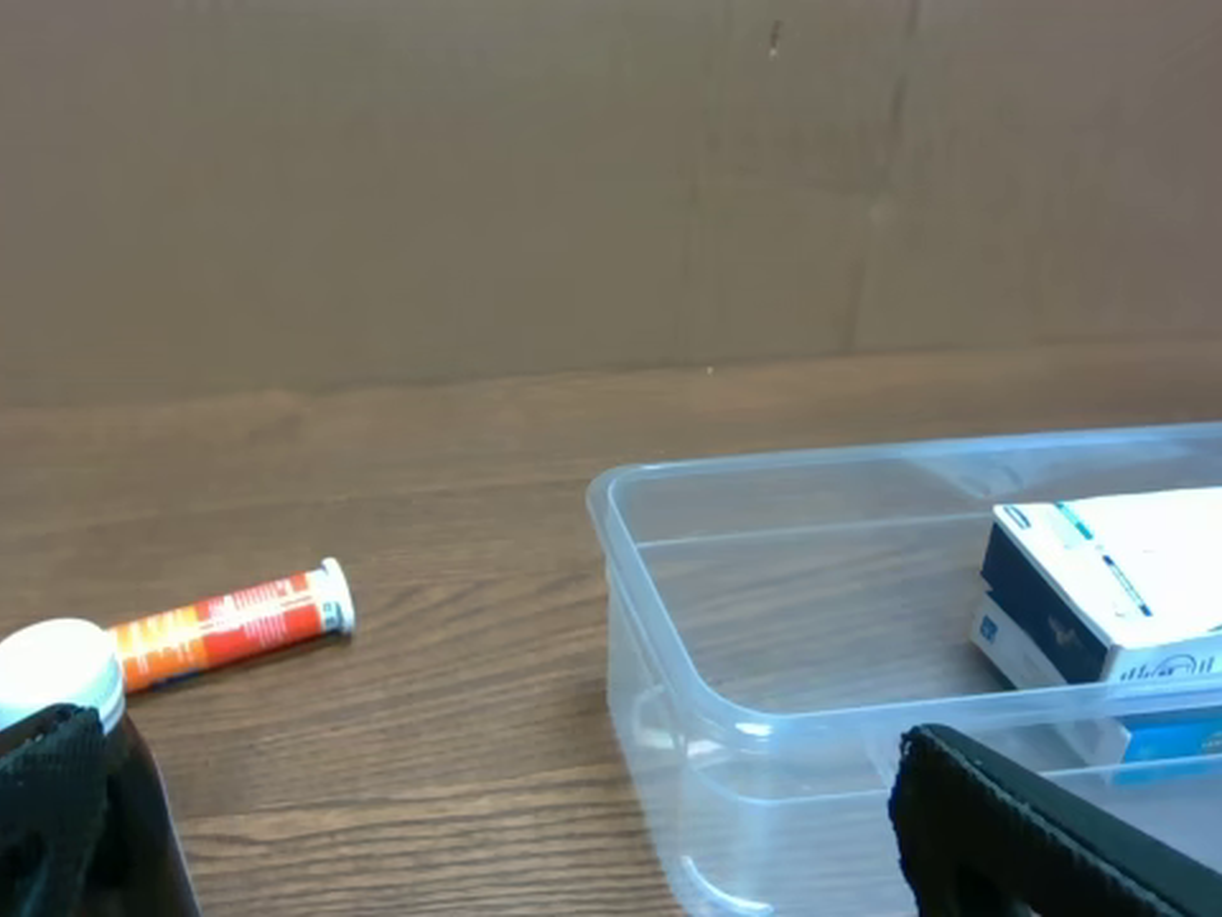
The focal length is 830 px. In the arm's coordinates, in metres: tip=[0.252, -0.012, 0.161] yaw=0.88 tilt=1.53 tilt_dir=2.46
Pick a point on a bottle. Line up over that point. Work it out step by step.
Bottle: at (49, 666)
Spot straight below the gripper: below the image
Error right in the image ≈ -0.107 m
Error up in the image ≈ 0.080 m
Image right, in the arm's axes = (cos(yaw), sin(yaw)) = (cos(0.88), sin(0.88)) = (0.637, 0.771)
Image up, in the arm's axes = (-sin(yaw), cos(yaw)) = (-0.771, 0.637)
Move = error right × image right + error up × image up = -0.107 × (0.637, 0.771) + 0.080 × (-0.771, 0.637) = (-0.130, -0.032) m
Goal = tip + move = (0.252, -0.012) + (-0.130, -0.032) = (0.122, -0.044) m
Length of the move = √((-0.130)² + (-0.032)²) = 0.134 m
Lined up already (within 0.02 m)? 0.134 ≥ 0.02, so no
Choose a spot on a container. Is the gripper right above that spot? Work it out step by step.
Container: at (854, 648)
Spot straight below the gripper: below the image
Error right in the image ≈ 0.156 m
Error up in the image ≈ 0.211 m
Image right, in the arm's axes = (cos(yaw), sin(yaw)) = (cos(0.88), sin(0.88)) = (0.637, 0.771)
Image up, in the arm's axes = (-sin(yaw), cos(yaw)) = (-0.771, 0.637)
Move = error right × image right + error up × image up = 0.156 × (0.637, 0.771) + 0.211 × (-0.771, 0.637) = (-0.063, 0.255) m
Goal = tip + move = (0.252, -0.012) + (-0.063, 0.255) = (0.189, 0.243) m
Length of the move = √((-0.063)² + 0.255²) = 0.263 m
Lined up (within 0.02 m)? 0.263 ≥ 0.02, so no
